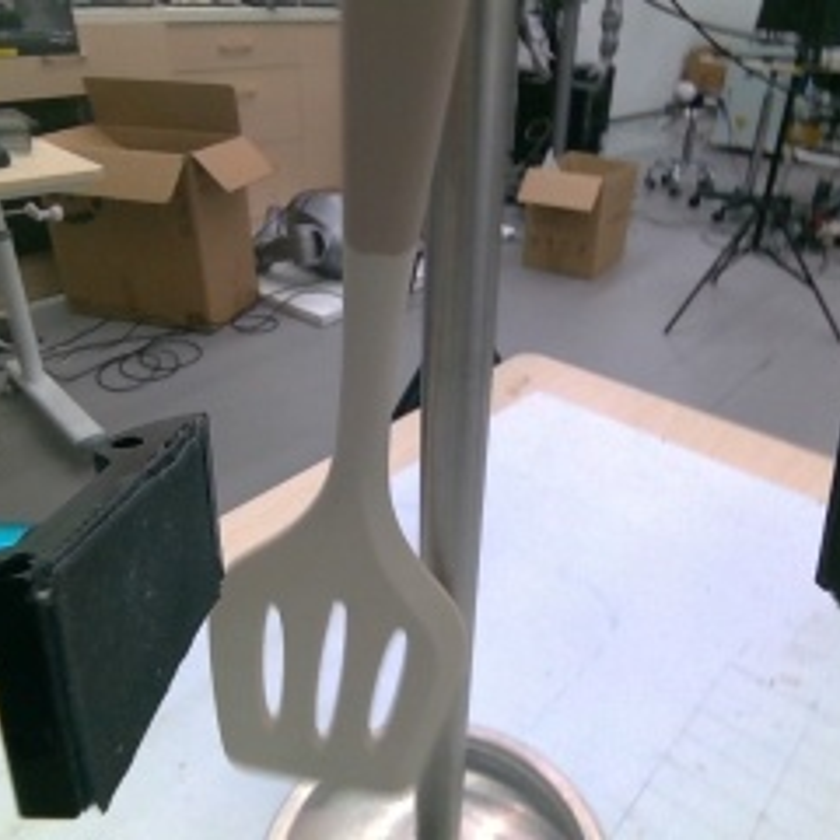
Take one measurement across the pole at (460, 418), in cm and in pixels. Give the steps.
Actual span ≈ 1.8 cm
Endpoints: (421, 416), (488, 421)
Apparent span = √((488 − 421)² + (421 − 416)²) = 67 px
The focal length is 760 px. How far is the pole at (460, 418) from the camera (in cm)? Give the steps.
Distance = focal length × actual span / apparent span = 760 × 1.8 / 67 = 20.4 cm
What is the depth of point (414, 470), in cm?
57.9
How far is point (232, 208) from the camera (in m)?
2.24
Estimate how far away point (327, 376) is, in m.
2.06
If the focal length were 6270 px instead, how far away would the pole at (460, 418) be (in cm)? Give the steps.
Distance = focal length × actual span / apparent span = 6270 × 1.8 / 67 = 168.4 cm
